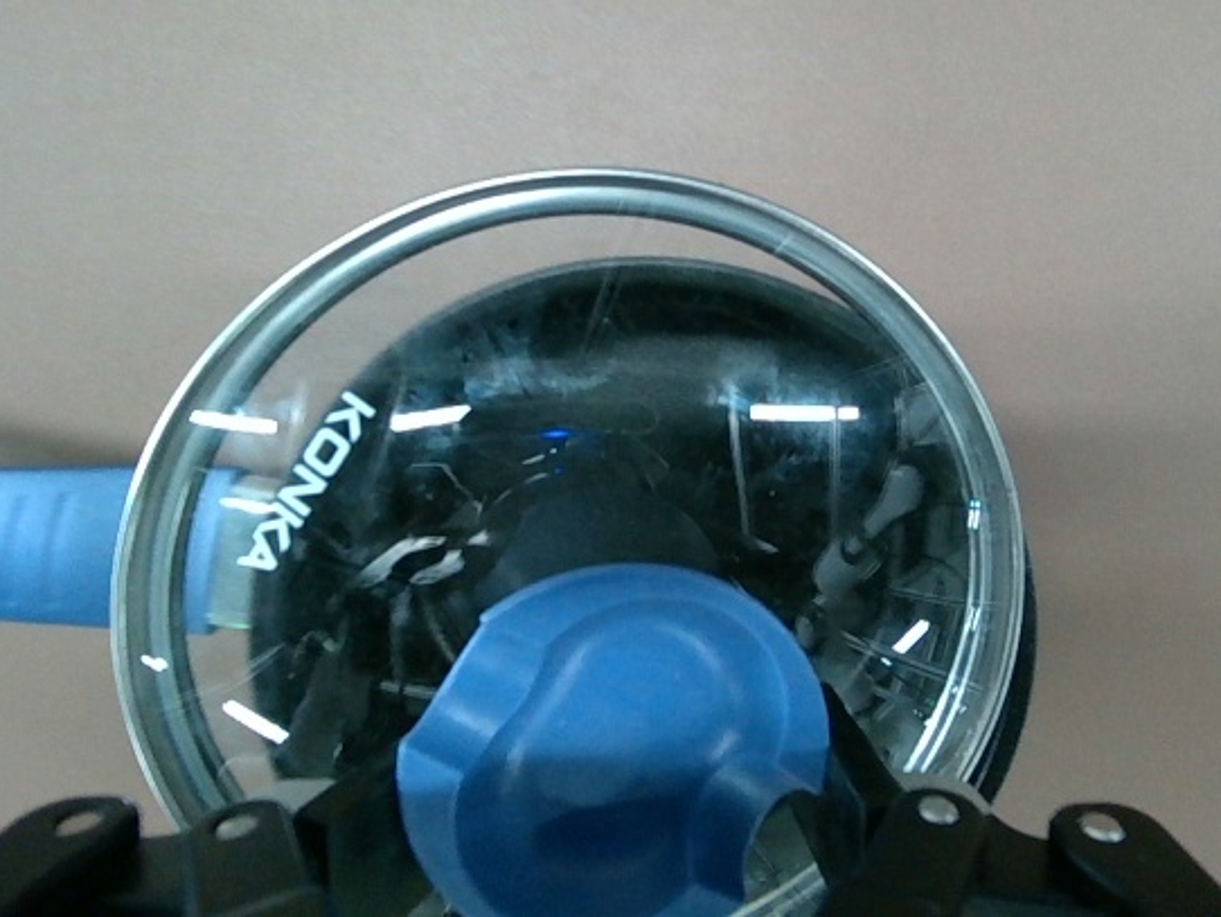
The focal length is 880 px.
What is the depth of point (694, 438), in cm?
16.6
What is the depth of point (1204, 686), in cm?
28.1
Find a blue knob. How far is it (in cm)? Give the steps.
Position in the image: (616, 724)
Opposite edges: (402, 740), (827, 740)
Size in pixels = 827 - 402 = 425 px
Actual size ~ 6.0 cm
Distance = focal length * actual size / size in pixels = 880 * 6.0 / 425 = 12.4 cm
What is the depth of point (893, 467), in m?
0.178
